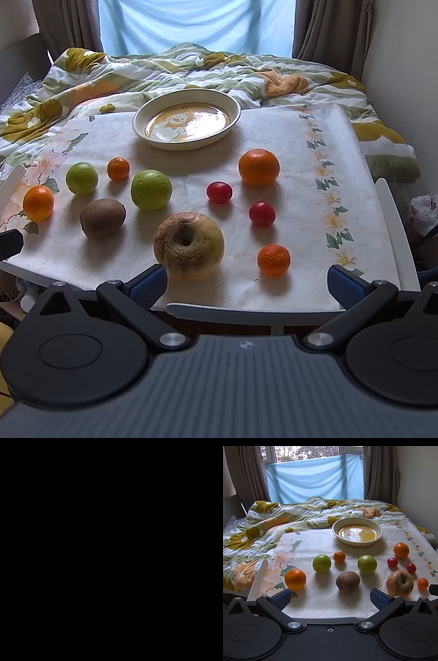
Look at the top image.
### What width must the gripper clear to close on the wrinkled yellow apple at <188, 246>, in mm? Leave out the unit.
71

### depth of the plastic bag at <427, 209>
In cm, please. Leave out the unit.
68.0

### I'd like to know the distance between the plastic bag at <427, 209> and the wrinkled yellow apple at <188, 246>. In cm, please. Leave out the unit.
80.2

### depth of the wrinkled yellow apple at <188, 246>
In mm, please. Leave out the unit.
232

